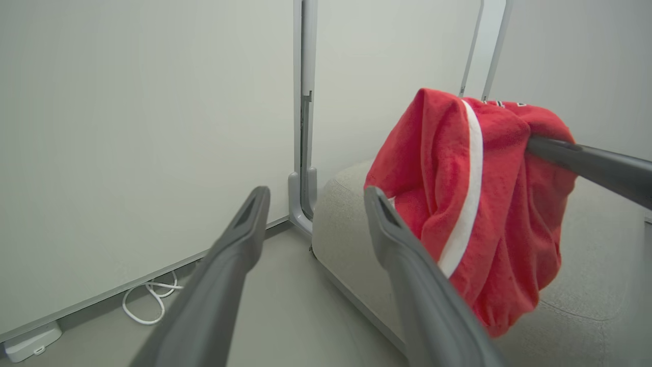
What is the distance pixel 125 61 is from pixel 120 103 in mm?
82

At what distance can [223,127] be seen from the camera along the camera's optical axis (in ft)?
2.08

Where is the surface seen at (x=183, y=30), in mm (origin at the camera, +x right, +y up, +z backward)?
(-295, 300, -509)

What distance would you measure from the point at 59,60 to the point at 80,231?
338mm

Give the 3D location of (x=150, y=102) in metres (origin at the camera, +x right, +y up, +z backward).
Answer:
(-0.368, 0.151, -0.514)

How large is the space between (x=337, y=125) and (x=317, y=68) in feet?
0.70

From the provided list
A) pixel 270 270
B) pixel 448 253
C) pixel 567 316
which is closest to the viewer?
pixel 448 253

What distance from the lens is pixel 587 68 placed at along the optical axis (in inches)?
37.34

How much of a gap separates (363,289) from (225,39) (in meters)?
0.63

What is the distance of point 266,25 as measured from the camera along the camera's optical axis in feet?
2.02

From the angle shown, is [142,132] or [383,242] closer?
[383,242]

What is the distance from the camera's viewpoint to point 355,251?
521 millimetres

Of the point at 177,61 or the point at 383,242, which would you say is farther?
the point at 177,61

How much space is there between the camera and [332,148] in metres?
0.93

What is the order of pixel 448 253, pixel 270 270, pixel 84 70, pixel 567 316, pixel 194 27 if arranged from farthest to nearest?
pixel 270 270 > pixel 194 27 > pixel 84 70 > pixel 567 316 > pixel 448 253

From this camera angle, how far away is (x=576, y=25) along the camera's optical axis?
0.94m

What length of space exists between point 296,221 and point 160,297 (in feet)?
1.45

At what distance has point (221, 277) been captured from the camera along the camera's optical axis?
0.221 ft

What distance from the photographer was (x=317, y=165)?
908 mm

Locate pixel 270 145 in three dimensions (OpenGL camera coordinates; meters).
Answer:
(-0.165, 0.089, -0.745)

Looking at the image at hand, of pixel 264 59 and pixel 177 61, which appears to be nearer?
pixel 177 61

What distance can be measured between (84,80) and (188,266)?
55.2 cm

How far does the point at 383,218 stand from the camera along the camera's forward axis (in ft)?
0.27
